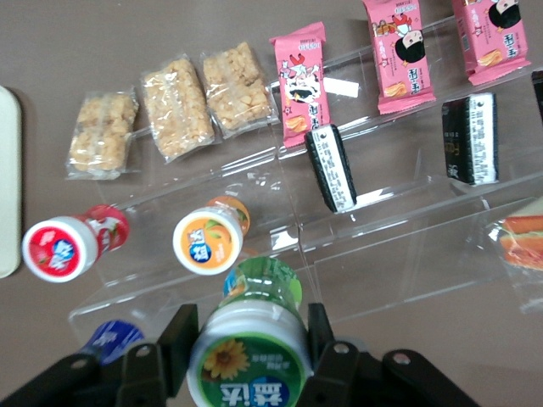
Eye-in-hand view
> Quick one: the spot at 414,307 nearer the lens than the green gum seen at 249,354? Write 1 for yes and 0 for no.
0
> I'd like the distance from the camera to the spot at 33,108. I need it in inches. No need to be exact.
~17 inches.
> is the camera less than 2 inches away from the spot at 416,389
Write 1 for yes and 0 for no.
0
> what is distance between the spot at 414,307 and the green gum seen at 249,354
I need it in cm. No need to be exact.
~37 centimetres.
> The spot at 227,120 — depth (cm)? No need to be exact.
~36 centimetres.
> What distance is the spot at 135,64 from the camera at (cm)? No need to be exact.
~41 centimetres.
